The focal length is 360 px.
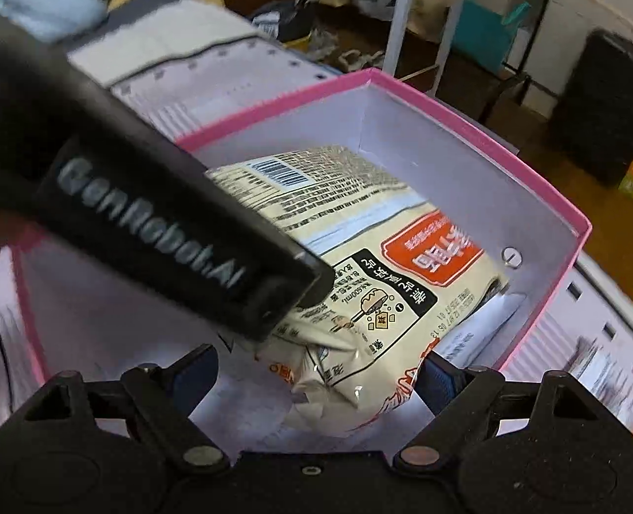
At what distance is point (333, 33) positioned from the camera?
4.443ft

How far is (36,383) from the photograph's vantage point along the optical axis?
204 mm

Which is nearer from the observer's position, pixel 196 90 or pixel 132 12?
pixel 196 90

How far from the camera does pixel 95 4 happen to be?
0.534 meters

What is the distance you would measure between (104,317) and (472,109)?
4.181ft

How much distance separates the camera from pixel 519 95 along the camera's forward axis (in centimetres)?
128.8

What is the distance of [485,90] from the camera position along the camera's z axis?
3.731ft

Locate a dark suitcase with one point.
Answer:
(612,108)

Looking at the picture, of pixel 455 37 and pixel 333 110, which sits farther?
pixel 455 37

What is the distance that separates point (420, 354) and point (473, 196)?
0.567ft

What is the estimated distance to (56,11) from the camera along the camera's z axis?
473mm

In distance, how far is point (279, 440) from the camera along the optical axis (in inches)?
8.03

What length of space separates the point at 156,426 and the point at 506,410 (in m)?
0.083

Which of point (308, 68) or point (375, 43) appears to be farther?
point (375, 43)

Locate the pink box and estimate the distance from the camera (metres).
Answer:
(552,201), 0.199 metres

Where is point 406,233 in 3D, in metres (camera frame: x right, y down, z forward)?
(0.042, -0.011, 0.167)

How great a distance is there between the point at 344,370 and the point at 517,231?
0.611 ft

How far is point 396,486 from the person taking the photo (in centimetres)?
4.9

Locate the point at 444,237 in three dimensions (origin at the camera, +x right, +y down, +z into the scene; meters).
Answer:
(0.063, -0.010, 0.172)
